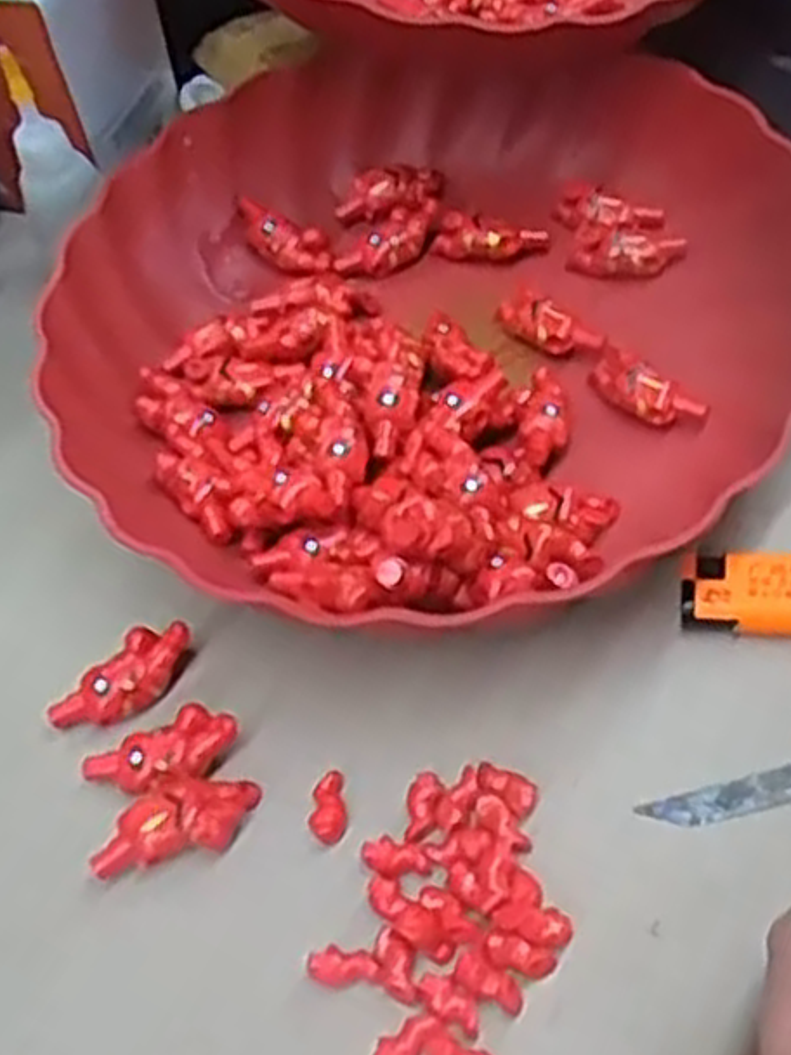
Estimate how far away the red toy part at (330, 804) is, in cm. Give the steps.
Edges: (334, 770), (324, 847)
True size ~ 2.0 cm
Size in the image = sqrt((334 - 324)**2 + (847 - 770)**2) = 78 px
Focal length ~ 1240 px
Distance from the camera = focal length * true size / size in the image = 1240 * 2.0 / 78 = 31.8 cm
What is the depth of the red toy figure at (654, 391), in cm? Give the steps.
Edges: (597, 356), (700, 422)
True size ~ 4.0 cm
Size in the image = sqrt((700 - 597)**2 + (422 - 356)**2) = 122 px
Distance from the camera = focal length * true size / size in the image = 1240 * 4.0 / 122 = 40.7 cm
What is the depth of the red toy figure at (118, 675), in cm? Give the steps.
Edges: (64, 730), (180, 622)
True size ~ 4.5 cm
Size in the image = sqrt((180 - 64)**2 + (730 - 622)**2) = 158 px
Distance from the camera = focal length * true size / size in the image = 1240 * 4.5 / 158 = 35.3 cm
